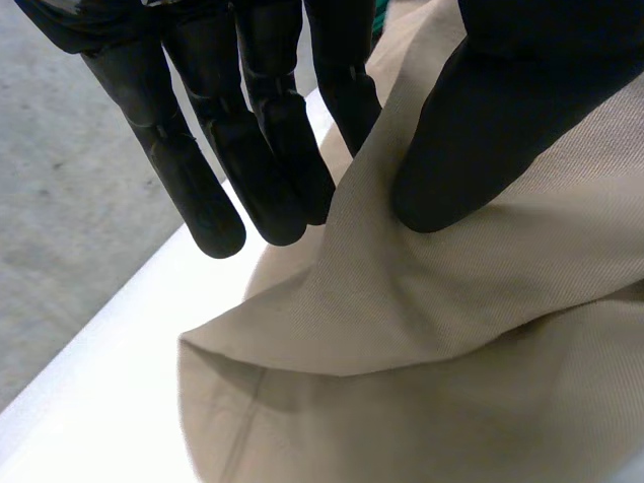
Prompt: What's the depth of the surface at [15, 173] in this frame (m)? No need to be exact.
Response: 0.49

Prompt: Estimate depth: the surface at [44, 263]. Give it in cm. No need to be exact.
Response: 50

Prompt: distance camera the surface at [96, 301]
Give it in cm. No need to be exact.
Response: 53

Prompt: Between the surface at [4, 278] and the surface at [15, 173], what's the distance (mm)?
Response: 129

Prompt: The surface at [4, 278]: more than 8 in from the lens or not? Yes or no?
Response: Yes

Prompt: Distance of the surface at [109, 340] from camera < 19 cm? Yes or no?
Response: No

